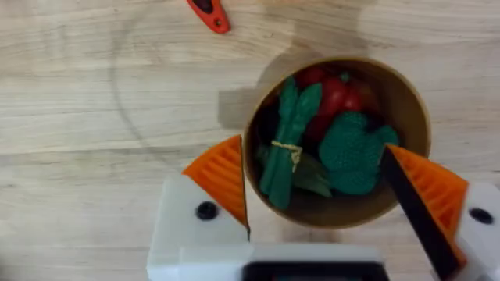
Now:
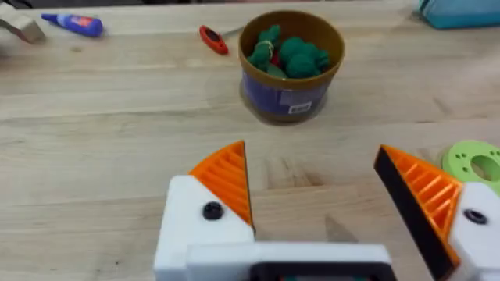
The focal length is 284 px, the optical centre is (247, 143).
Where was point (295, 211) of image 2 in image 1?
out of view
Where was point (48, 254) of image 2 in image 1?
out of view
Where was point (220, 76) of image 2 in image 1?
[258, 223]
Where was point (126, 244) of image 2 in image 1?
out of view
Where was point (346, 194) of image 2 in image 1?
out of view
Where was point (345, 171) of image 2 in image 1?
out of view
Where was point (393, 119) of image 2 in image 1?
out of view
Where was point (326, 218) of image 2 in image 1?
out of view
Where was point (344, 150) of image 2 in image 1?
out of view
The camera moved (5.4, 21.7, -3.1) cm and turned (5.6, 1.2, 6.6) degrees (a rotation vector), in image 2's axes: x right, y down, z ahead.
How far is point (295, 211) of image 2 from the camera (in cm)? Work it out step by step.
In image 1: out of view, so can't triangulate
Depth ~ 32.9 cm
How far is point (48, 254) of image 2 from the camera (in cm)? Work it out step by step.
In image 1: out of view, so can't triangulate
Depth ~ 28.8 cm
